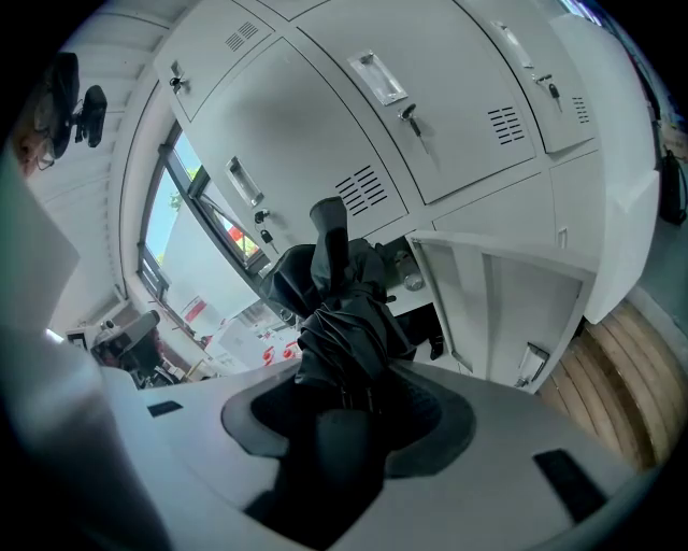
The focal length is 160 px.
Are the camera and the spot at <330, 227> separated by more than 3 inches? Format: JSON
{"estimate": true}
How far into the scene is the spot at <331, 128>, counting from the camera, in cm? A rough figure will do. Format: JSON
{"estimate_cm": 21}
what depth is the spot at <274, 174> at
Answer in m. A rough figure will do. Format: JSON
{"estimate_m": 0.26}
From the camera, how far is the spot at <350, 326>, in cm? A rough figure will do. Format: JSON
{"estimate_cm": 10}
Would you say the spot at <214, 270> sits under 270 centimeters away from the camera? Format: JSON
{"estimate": true}
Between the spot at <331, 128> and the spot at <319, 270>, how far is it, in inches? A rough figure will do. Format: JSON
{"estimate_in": 10}
